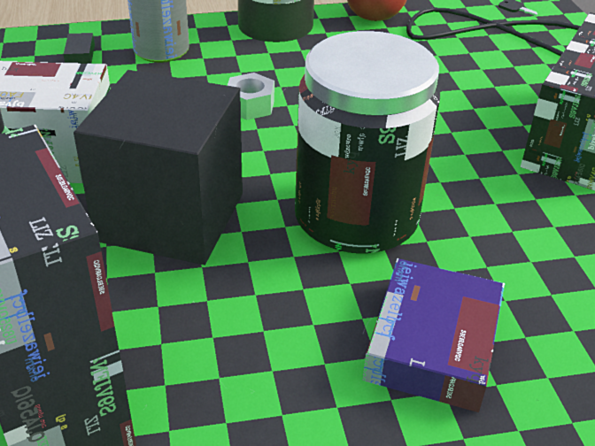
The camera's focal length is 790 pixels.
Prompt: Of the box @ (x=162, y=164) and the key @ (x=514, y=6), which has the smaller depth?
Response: the box

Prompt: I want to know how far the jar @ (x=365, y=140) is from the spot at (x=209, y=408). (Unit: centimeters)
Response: 18.1 cm

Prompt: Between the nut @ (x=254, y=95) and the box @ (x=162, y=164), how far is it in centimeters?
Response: 19.5 cm

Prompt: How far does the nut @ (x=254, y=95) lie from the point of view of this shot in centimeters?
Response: 65.8 cm

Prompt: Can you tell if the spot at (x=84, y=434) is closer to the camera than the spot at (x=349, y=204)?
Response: yep

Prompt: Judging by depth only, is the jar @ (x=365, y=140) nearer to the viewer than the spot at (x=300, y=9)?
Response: yep

